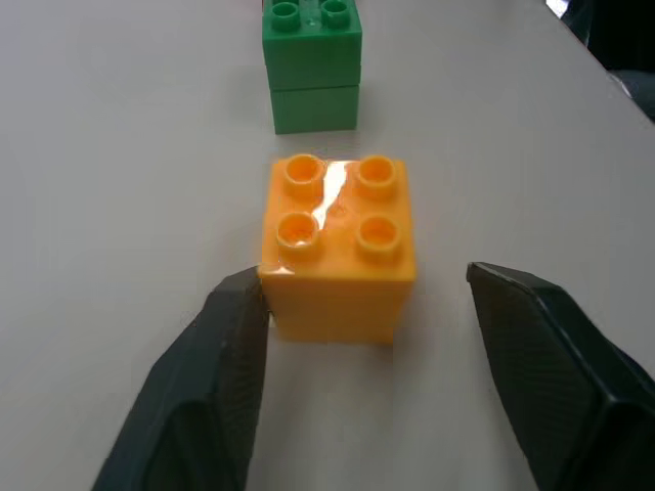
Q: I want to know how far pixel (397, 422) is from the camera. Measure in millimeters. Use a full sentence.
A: The camera is separated from pixel (397, 422) by 91 millimeters.
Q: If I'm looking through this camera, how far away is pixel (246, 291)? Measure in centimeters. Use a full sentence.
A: Pixel (246, 291) appears at a camera distance of 8.1 centimeters.
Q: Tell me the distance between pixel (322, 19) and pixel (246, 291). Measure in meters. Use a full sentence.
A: As the crow flies, pixel (322, 19) to pixel (246, 291) is 0.091 meters.
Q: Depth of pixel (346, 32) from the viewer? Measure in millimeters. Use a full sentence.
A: Pixel (346, 32) is at a depth of 122 millimeters.
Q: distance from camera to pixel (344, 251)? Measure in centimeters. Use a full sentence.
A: The camera is separated from pixel (344, 251) by 8.2 centimeters.
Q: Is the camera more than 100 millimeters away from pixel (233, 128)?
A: yes
